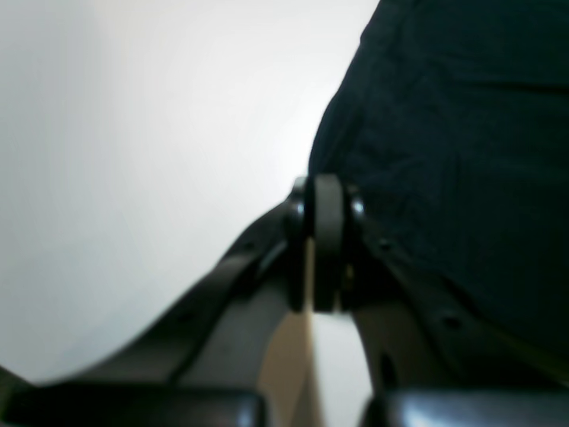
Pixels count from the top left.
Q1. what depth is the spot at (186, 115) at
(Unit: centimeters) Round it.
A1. 18

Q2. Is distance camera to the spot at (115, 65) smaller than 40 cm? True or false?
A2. true

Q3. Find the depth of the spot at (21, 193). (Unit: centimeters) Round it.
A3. 17

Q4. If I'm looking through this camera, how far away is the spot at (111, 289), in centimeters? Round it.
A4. 15

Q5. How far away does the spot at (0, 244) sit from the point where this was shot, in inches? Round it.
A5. 6

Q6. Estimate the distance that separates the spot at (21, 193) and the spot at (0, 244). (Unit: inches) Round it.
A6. 1

